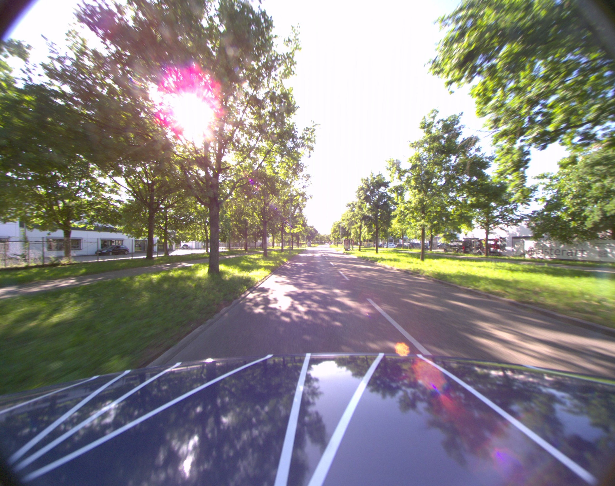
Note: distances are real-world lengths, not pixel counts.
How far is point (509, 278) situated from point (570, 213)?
45.6ft

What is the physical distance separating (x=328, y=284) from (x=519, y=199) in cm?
755

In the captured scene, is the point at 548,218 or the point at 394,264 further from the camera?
the point at 548,218

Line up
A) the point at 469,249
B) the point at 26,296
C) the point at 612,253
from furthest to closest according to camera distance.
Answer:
the point at 469,249
the point at 612,253
the point at 26,296

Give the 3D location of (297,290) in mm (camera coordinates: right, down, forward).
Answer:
(-409, 1611, 7761)

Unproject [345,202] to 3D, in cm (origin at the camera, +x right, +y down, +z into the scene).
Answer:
(640, -742, 3721)

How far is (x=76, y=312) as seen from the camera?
4.96 m

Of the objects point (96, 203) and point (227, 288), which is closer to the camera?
point (227, 288)

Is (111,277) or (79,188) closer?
(111,277)

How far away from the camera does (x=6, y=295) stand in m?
6.51

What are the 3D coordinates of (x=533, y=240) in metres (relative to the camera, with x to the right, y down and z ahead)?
(22.68, -0.52, 21.81)

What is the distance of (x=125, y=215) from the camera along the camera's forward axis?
69.3 ft

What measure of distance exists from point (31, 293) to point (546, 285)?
57.0ft

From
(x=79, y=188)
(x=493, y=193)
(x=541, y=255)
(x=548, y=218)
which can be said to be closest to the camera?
(x=493, y=193)

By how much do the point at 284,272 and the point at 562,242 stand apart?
23.2 metres

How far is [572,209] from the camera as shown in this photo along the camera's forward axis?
1614 centimetres

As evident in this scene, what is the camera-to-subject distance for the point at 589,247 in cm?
1650

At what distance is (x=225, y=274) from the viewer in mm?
10748

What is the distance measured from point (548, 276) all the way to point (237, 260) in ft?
61.3

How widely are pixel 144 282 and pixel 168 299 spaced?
9.56 feet

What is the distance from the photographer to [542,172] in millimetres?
19885

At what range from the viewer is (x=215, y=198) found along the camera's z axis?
959cm

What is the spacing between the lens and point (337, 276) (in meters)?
10.5
